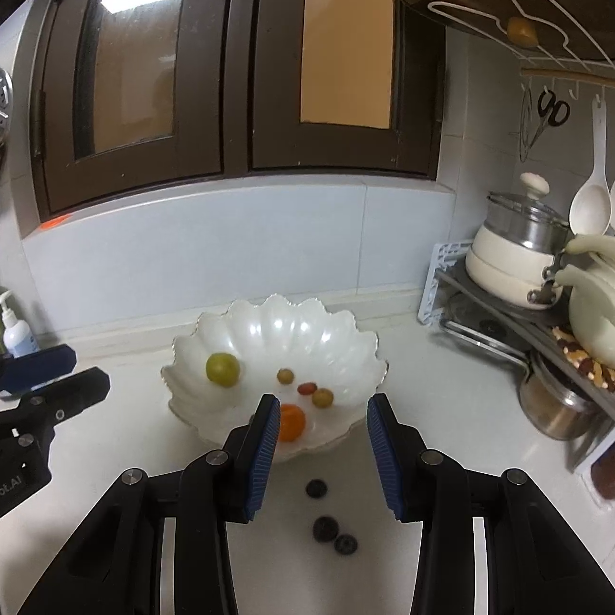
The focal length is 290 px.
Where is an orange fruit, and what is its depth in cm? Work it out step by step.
Pixel: (294, 417)
Endpoints: (291, 441), (294, 404)
Size in the image = √((294 - 291)² + (441 - 404)²) = 37 px
Physical size ≈ 4.2 cm
Distance from the camera = focal length · physical size / size in the image = 290 · 4.2 / 37 = 32.9 cm
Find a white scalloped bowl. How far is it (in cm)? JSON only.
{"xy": [323, 347], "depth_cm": 45.0}
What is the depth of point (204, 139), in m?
0.369
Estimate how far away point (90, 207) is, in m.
0.342
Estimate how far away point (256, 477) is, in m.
0.076
